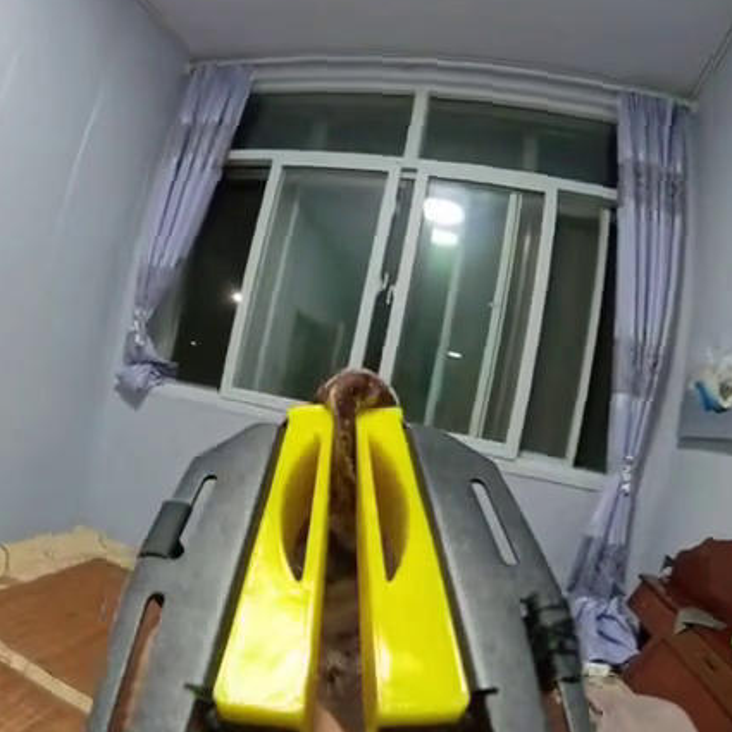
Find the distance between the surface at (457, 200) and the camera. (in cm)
286
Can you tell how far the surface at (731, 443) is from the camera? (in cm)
182
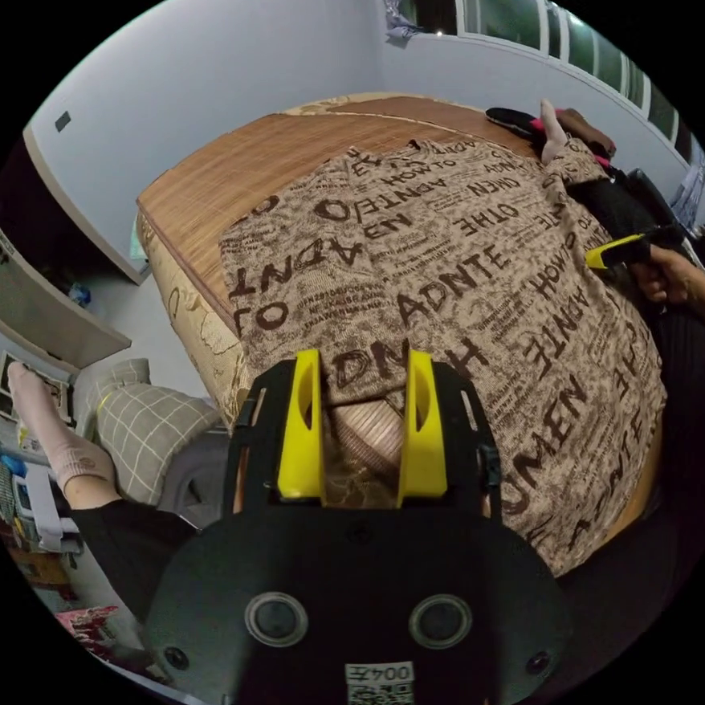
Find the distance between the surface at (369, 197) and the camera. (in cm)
32
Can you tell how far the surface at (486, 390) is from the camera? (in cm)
19
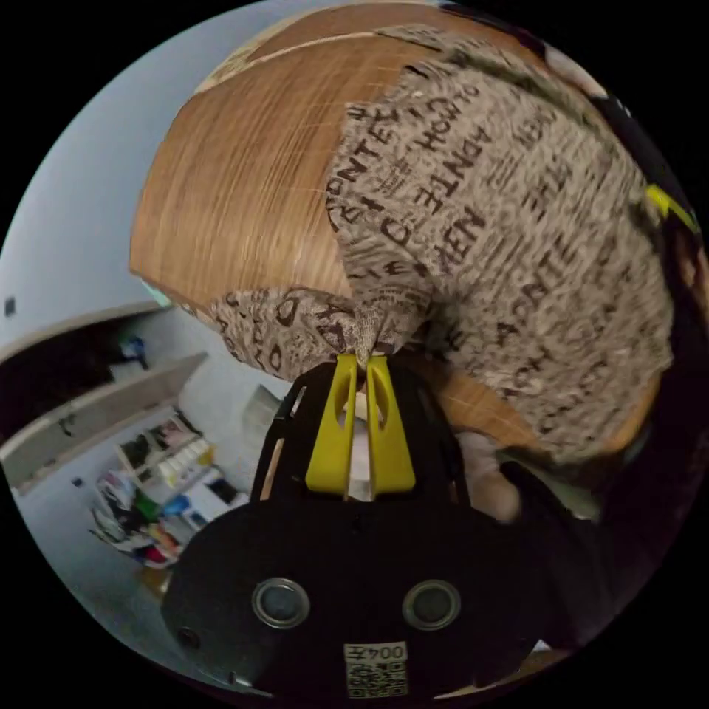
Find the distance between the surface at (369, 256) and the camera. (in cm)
25
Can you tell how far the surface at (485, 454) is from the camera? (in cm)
30
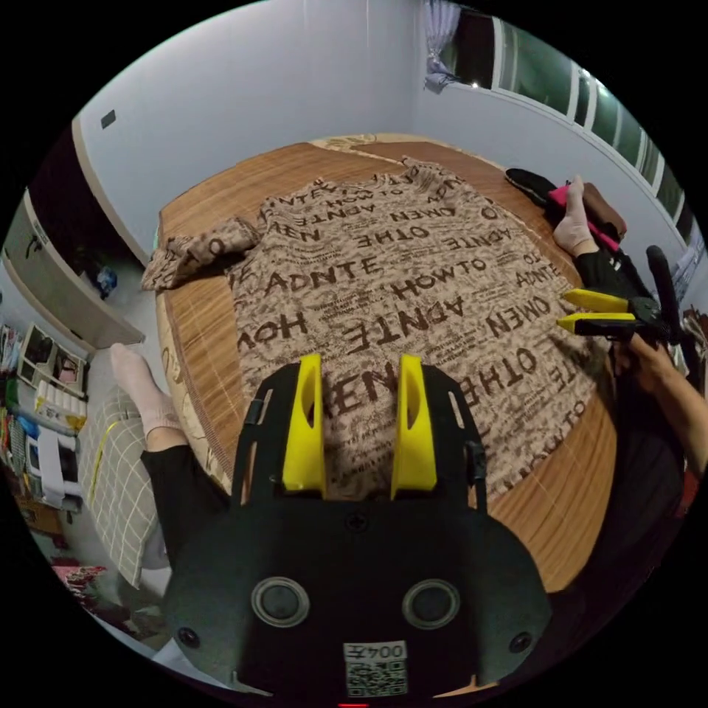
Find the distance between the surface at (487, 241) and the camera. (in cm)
35
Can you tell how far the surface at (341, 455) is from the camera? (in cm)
20
